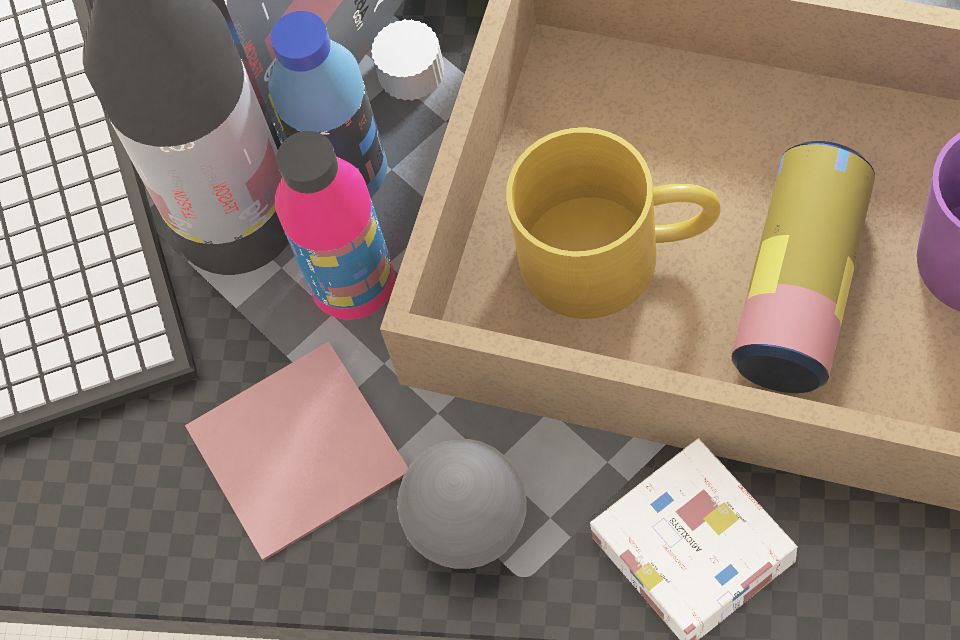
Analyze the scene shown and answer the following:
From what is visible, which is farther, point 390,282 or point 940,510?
point 390,282

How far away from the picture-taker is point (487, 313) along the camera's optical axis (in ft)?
3.66

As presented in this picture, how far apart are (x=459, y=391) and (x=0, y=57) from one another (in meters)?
0.37

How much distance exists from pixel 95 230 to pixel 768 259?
15.48 inches

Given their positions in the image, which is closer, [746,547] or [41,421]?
[746,547]

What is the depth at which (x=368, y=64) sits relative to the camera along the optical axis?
119.8 centimetres

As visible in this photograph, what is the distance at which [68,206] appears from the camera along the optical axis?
1159 millimetres

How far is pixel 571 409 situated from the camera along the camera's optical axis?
106.5 centimetres

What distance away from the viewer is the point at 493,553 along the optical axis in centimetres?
101.7

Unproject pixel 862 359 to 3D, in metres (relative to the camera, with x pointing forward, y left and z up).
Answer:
(1.078, -0.211, -0.022)

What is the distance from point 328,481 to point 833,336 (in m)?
0.29

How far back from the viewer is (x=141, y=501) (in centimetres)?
109.2

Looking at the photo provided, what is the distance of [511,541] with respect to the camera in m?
1.02

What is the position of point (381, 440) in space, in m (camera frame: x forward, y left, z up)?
(1.088, 0.055, -0.067)

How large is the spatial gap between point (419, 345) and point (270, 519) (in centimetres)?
13.1

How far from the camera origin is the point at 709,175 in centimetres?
113.7

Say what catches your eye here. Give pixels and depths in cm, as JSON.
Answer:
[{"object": "bottle", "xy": [324, 94], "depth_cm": 105.8}, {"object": "tile", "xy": [296, 450], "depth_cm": 109.1}]
